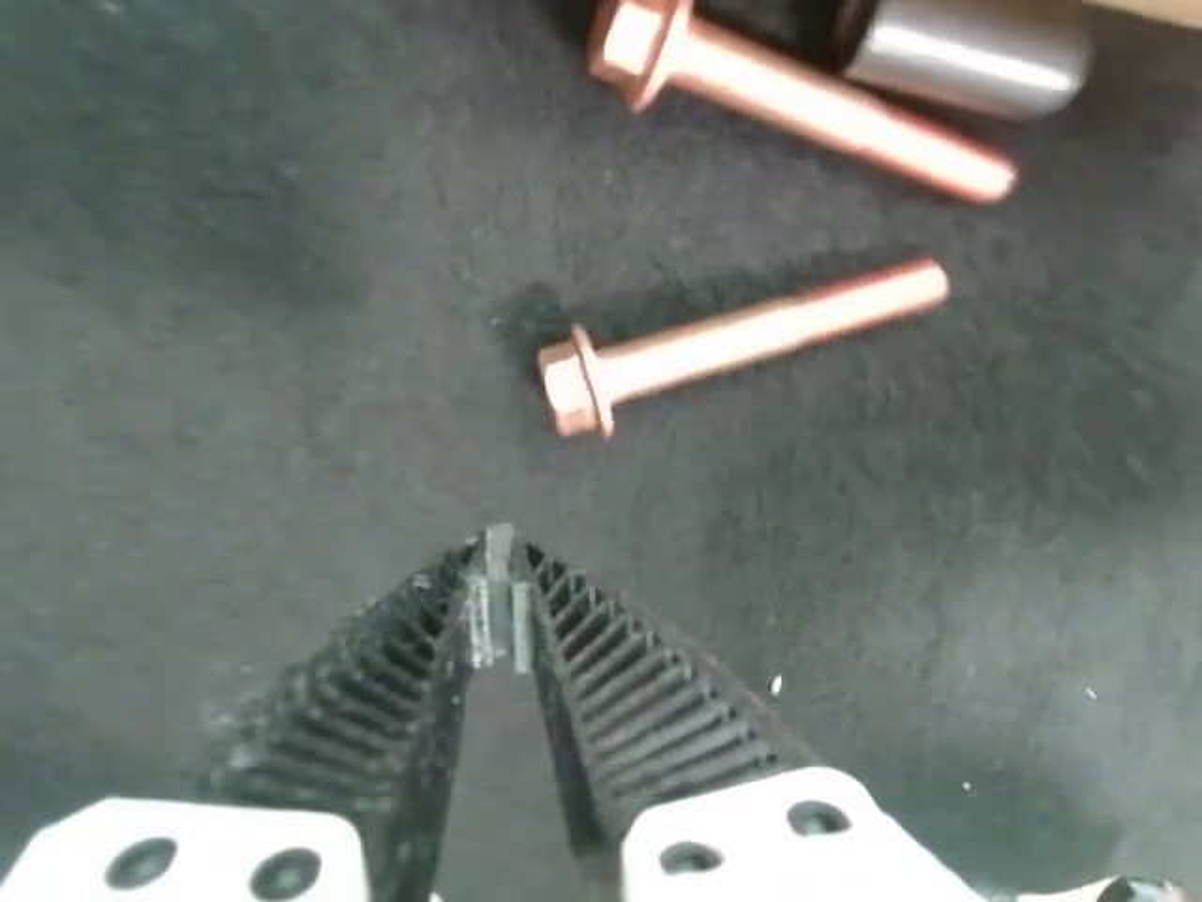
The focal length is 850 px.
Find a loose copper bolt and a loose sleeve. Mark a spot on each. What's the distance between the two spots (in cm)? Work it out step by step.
Loose copper bolt: pixel (731, 350), depth ≈ 15.7 cm
Loose sleeve: pixel (964, 51), depth ≈ 13.2 cm
Difference across the image ≈ 5.4 cm
Depth difference = 15.7 - 13.2 = 2.5 cm
Total distance = sqrt(difference across the image^2 + depth difference^2) = sqrt(5.4^2 + 2.5^2) = 6.0 cm
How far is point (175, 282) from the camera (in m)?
0.155
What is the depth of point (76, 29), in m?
0.140
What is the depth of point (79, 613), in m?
0.179
